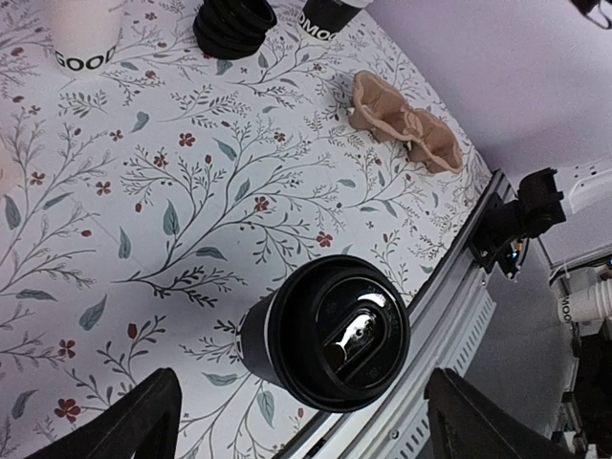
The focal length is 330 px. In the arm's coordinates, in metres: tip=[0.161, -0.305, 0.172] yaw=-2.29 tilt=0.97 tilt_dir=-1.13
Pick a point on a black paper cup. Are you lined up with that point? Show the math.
Black paper cup: pixel (328, 337)
Going straight down, the gripper lands at: (197, 368)
Offset right in the image ≈ 0.037 m
Offset up in the image ≈ 0.020 m
Image right, in the arm's axes = (cos(yaw), sin(yaw)) = (cos(-2.29), sin(-2.29)) = (-0.659, -0.752)
Image up, in the arm's axes = (-sin(yaw), cos(yaw)) = (0.752, -0.659)
Move = offset right · image right + offset up · image up = 0.037 · (-0.659, -0.752) + 0.020 · (0.752, -0.659) = (-0.009, -0.041) m
New position = tip + move = (0.161, -0.305) + (-0.009, -0.041) = (0.152, -0.346) m
Distance to move = √((-0.009)² + (-0.041)²) = 0.042 m
Lined up (within 0.02 m)? 0.042 ≥ 0.02, so no
